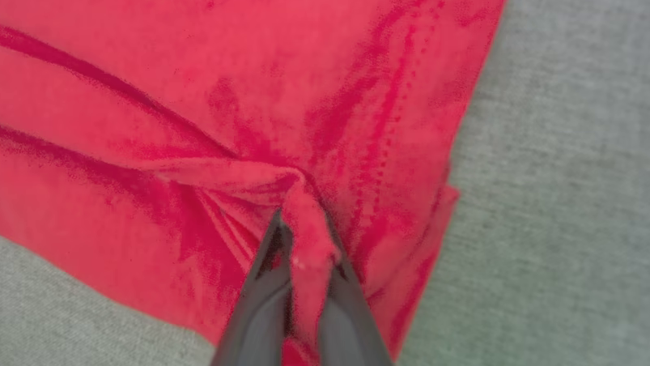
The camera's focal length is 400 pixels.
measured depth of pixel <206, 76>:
0.11 m
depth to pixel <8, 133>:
0.12 m
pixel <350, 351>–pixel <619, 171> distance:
0.08 m
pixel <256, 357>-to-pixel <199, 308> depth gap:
0.04 m
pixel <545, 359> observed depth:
0.10 m
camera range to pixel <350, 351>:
0.06 m
